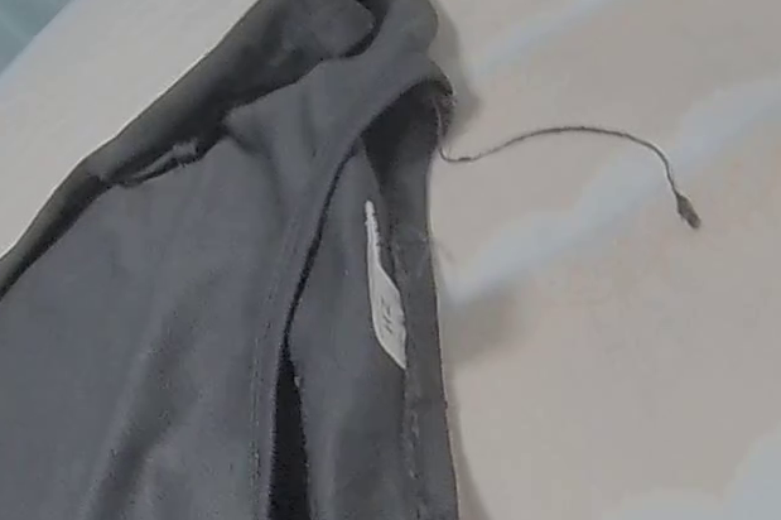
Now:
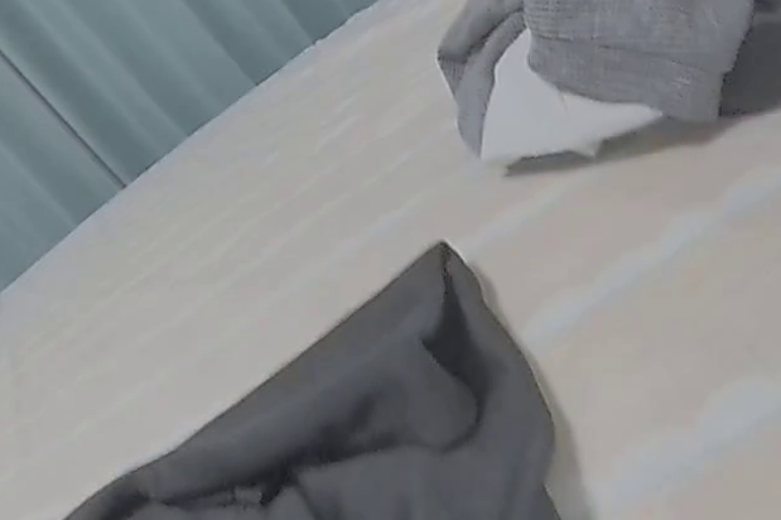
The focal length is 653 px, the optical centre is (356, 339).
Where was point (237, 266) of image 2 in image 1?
[185, 11]
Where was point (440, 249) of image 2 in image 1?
out of view
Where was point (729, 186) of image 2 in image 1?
out of view
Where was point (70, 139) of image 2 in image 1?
out of view
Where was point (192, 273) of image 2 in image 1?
[144, 29]
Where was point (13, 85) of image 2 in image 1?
out of view
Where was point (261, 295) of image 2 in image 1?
[205, 22]
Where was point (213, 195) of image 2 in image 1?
out of view
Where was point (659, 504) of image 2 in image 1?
[523, 59]
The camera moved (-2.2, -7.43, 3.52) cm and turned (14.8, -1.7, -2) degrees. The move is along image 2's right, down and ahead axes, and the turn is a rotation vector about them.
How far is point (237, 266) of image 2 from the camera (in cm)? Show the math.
Same point in image 1: (185, 11)
Lens distortion: too large to triangulate
Estimated depth ~ 47.5 cm
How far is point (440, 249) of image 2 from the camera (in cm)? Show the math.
Same point in image 1: out of view, so can't triangulate
Estimated depth ~ 26.9 cm
